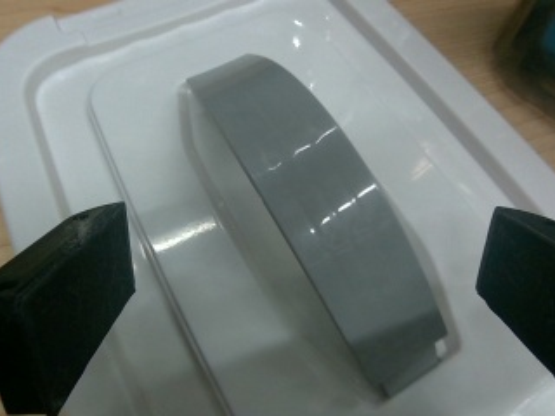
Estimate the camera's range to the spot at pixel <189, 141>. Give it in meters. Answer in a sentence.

The distance between the lens and the spot at pixel <189, 141> is 0.142 meters.

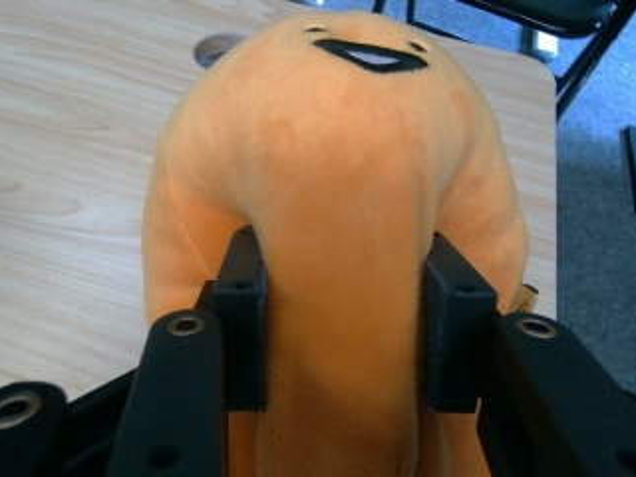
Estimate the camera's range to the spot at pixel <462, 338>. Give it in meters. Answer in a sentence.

The distance between the lens and the spot at pixel <462, 338> is 0.080 meters.

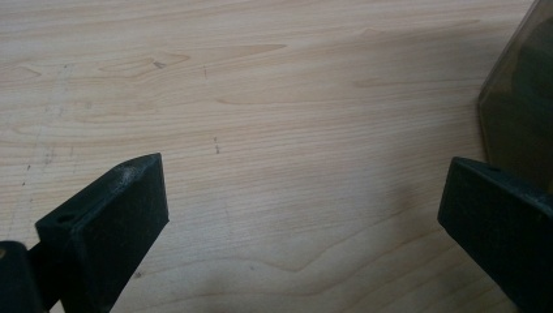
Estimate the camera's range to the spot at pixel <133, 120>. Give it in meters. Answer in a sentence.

The distance between the lens and the spot at pixel <133, 120> is 0.167 meters.

